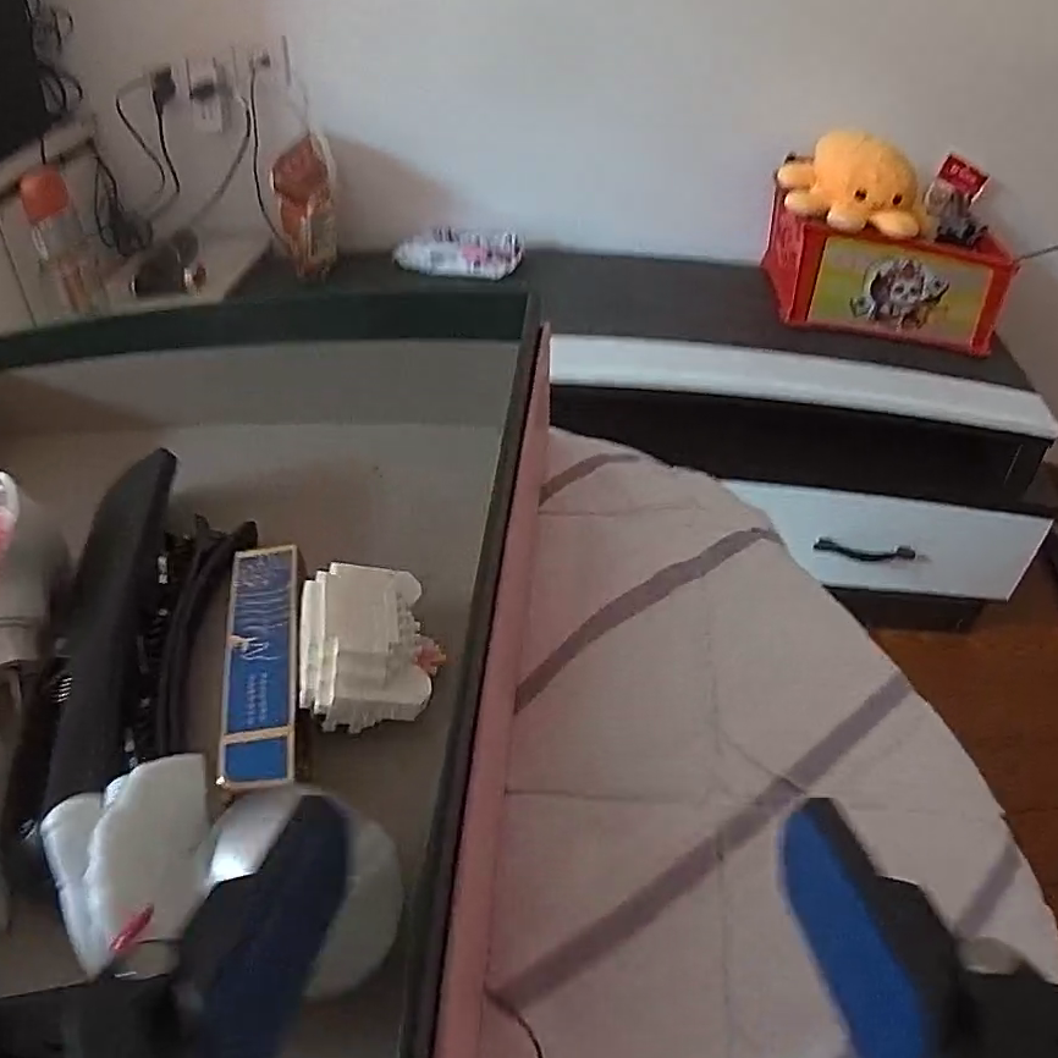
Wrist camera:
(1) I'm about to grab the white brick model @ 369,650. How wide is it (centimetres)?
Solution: That'd be about 3.1 cm.
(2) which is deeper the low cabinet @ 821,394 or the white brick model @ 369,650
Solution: The low cabinet is further.
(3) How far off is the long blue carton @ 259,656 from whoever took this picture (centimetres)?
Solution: Looks like 18.4 cm.
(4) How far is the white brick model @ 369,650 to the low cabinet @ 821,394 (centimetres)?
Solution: It's about 81.1 cm.
